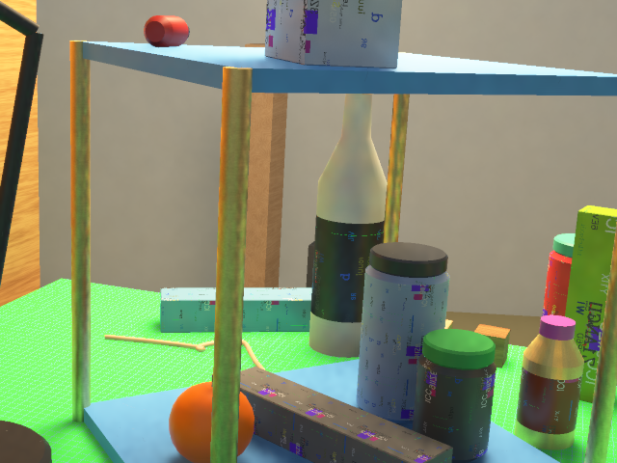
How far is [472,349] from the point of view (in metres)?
0.72

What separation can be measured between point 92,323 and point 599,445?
1.948 feet

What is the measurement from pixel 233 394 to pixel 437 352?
0.24m

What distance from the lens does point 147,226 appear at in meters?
4.18

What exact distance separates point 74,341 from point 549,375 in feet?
1.35

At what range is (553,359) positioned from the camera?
0.78 meters

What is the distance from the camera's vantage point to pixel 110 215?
4168mm

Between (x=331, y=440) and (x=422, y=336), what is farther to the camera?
(x=422, y=336)

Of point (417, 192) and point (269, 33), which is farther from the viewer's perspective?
point (417, 192)

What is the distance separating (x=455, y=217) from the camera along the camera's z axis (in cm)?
414.7

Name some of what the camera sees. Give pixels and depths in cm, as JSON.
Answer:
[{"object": "plug", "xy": [166, 31], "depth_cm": 68.3}, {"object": "bottle", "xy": [549, 386], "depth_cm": 78.5}]

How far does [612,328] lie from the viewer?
2.231 ft

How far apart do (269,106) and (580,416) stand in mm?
2011

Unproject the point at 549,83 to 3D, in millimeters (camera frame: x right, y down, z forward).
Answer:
(160, -98, 599)

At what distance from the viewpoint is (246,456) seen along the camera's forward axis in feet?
2.38

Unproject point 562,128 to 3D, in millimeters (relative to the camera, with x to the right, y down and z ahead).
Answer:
(1135, -459, 4047)

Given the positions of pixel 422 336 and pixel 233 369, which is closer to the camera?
pixel 233 369

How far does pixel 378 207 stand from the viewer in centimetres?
96.2
